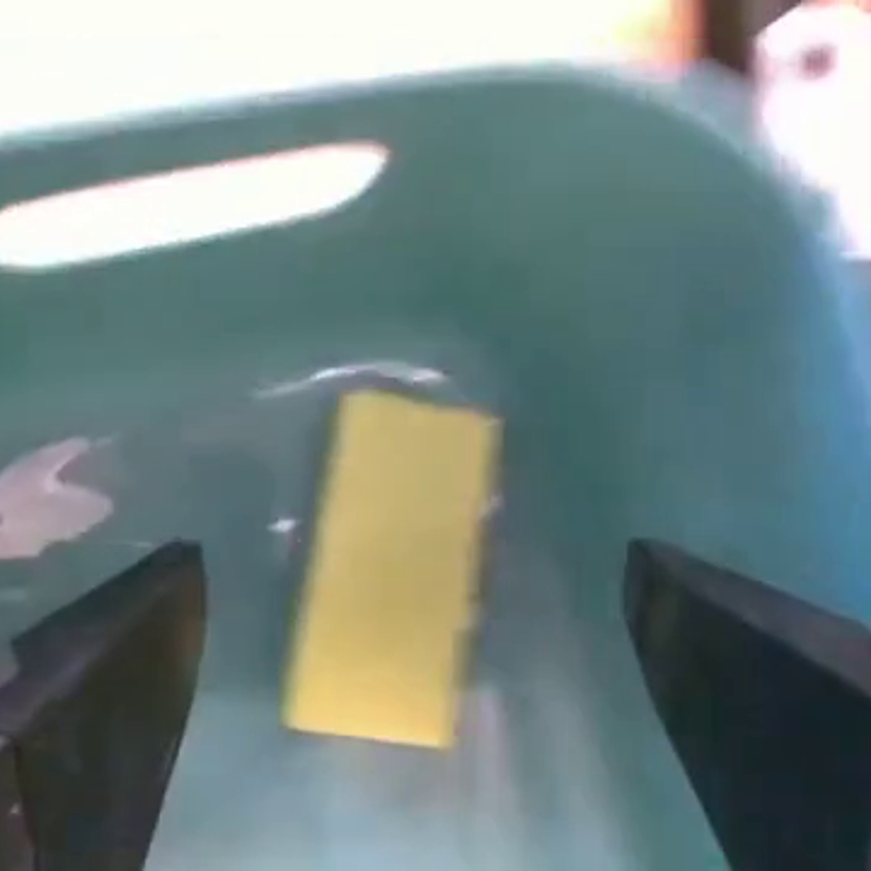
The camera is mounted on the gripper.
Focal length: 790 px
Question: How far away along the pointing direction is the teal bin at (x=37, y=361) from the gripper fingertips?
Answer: 1.7 in

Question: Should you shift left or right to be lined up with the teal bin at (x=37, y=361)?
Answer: Left

